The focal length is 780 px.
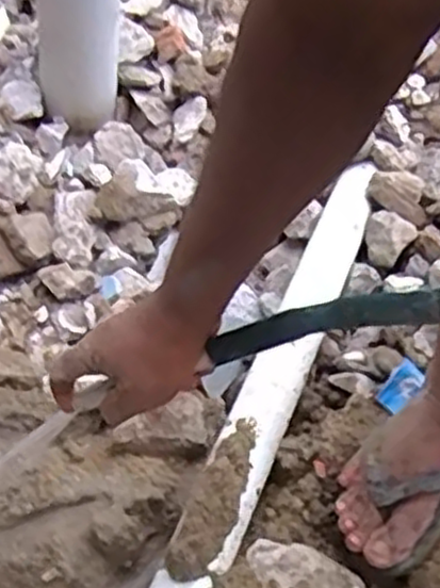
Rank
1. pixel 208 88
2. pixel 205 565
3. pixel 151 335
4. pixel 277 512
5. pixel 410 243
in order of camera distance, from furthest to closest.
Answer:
pixel 208 88, pixel 410 243, pixel 277 512, pixel 205 565, pixel 151 335

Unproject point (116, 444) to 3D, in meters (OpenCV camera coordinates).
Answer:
(-0.114, 0.161, 0.865)

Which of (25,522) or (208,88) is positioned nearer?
(25,522)

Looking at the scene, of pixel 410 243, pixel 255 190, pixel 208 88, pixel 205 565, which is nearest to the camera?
pixel 255 190

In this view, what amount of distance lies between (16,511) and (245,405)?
254 mm

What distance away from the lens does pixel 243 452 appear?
794mm

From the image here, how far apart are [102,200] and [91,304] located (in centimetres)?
16.4

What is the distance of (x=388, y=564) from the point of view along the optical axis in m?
0.790

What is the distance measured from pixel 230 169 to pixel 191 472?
528mm

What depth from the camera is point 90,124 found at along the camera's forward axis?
1.121m

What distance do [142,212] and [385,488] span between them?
0.465m

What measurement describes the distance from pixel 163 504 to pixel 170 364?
359 millimetres

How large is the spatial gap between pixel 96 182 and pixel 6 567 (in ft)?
1.675

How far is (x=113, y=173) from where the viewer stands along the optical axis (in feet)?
3.553

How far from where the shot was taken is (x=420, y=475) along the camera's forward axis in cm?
79.8

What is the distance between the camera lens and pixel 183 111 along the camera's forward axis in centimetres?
110.6

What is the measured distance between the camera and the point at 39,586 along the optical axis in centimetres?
75.7

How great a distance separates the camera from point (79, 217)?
1031 millimetres

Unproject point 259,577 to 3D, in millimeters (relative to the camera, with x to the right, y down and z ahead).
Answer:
(34, 261, 774)

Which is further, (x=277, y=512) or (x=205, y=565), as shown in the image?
(x=277, y=512)

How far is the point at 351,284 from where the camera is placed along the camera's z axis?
98.4 centimetres

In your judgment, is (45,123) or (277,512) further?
(45,123)

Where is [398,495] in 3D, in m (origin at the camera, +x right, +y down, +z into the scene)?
(0.168, 0.189, 0.796)
